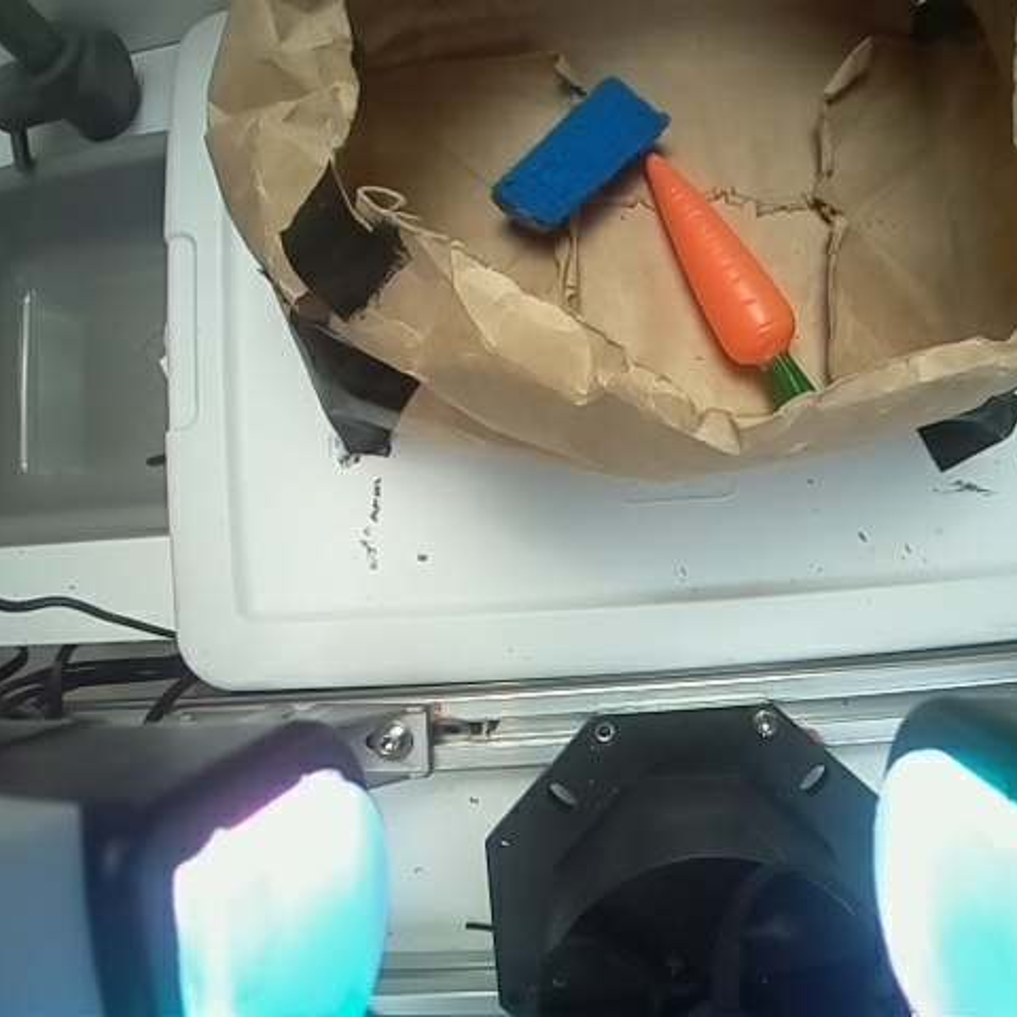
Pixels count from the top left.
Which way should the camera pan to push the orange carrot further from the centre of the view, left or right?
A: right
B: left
B
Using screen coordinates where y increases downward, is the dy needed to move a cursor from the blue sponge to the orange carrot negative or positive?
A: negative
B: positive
B
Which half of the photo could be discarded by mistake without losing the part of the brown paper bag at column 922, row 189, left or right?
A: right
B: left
B
